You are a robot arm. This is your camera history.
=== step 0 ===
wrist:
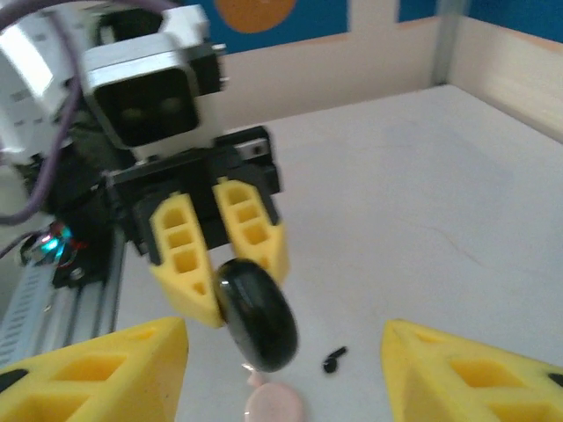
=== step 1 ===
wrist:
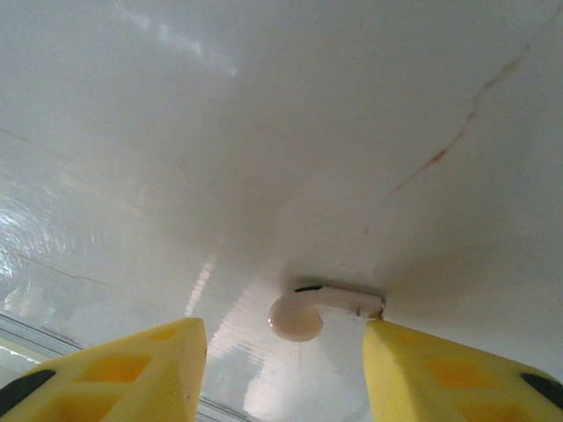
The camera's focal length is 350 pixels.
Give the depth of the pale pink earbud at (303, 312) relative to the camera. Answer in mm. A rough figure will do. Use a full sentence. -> From the lens, the pale pink earbud at (303, 312) is about 99mm away.
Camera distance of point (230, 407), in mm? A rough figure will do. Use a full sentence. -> The camera is separated from point (230, 407) by 202mm.
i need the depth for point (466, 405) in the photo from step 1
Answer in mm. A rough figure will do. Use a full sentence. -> Point (466, 405) in the photo from step 1 appears at a camera distance of 56mm.
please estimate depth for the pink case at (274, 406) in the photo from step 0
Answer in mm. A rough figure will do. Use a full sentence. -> The pink case at (274, 406) in the photo from step 0 appears at a camera distance of 297mm.
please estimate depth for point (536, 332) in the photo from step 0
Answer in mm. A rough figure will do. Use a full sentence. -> The distance from the camera to point (536, 332) in the photo from step 0 is 328mm.
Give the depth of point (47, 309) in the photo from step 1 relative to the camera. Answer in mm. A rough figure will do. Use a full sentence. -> The picture puts point (47, 309) in the photo from step 1 at a depth of 169mm.
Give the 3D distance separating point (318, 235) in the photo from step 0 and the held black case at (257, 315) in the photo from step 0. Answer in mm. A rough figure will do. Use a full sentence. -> Between point (318, 235) in the photo from step 0 and the held black case at (257, 315) in the photo from step 0, the distance is 337mm.
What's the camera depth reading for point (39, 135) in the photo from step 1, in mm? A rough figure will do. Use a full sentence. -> Along the camera's viewing axis, point (39, 135) in the photo from step 1 is 84mm out.
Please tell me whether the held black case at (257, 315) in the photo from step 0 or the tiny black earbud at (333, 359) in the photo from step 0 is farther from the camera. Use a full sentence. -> Between the held black case at (257, 315) in the photo from step 0 and the tiny black earbud at (333, 359) in the photo from step 0, the greater distance from the camera belongs to the tiny black earbud.
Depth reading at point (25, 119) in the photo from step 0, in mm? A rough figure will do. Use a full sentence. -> The picture puts point (25, 119) in the photo from step 0 at a depth of 363mm.
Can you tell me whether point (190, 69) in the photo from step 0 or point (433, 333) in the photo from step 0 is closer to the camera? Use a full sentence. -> The nearer to the camera, of point (190, 69) in the photo from step 0 and point (433, 333) in the photo from step 0, is point (433, 333) in the photo from step 0.
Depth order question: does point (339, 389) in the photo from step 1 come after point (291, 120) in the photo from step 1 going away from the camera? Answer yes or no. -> Yes.
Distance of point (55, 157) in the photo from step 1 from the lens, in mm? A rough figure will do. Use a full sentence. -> Point (55, 157) in the photo from step 1 sits 88mm from the camera.
